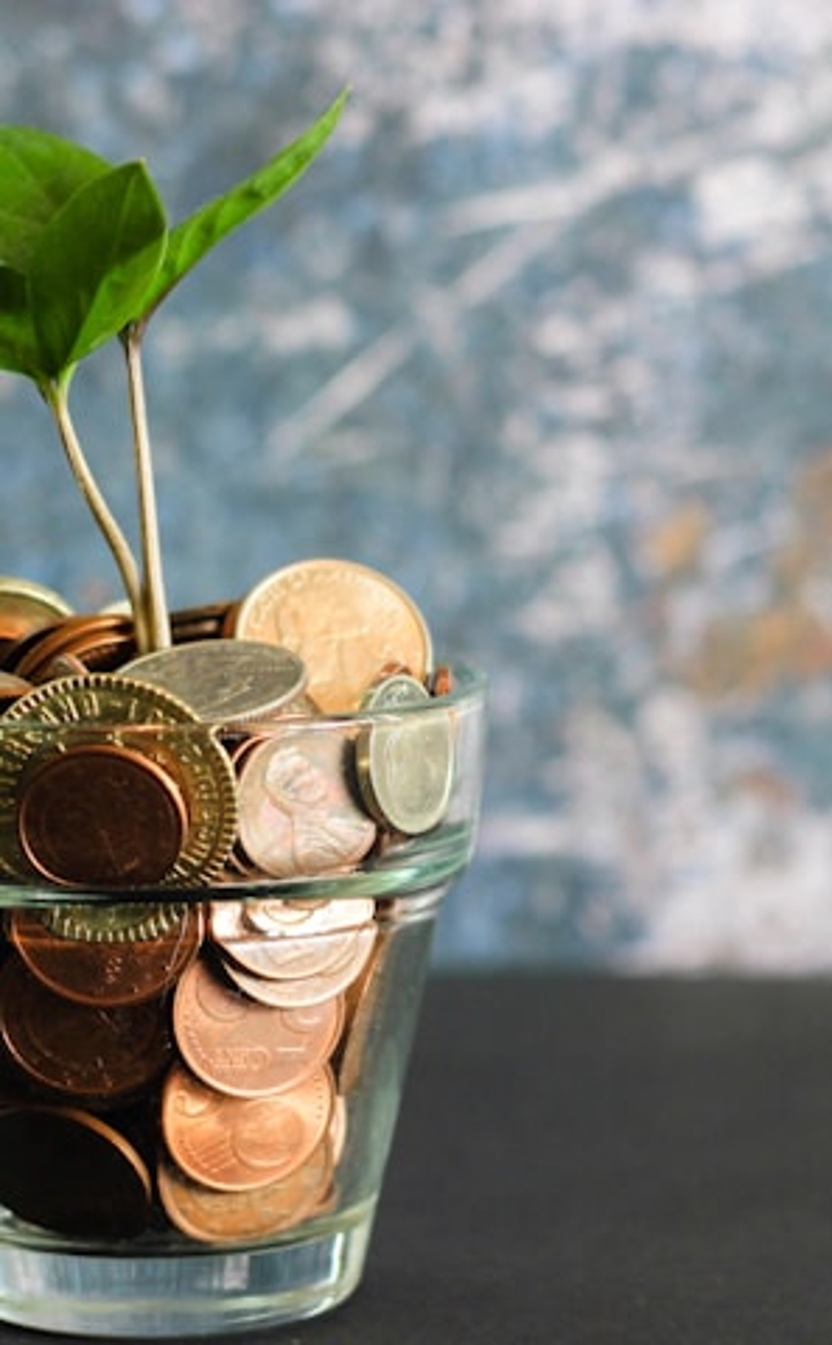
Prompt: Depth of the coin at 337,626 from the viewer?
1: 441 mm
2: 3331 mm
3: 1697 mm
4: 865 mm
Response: 1: 441 mm

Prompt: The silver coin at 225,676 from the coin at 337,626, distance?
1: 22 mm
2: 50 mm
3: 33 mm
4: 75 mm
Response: 3: 33 mm

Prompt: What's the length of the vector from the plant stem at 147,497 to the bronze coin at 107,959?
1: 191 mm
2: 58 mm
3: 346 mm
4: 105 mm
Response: 2: 58 mm

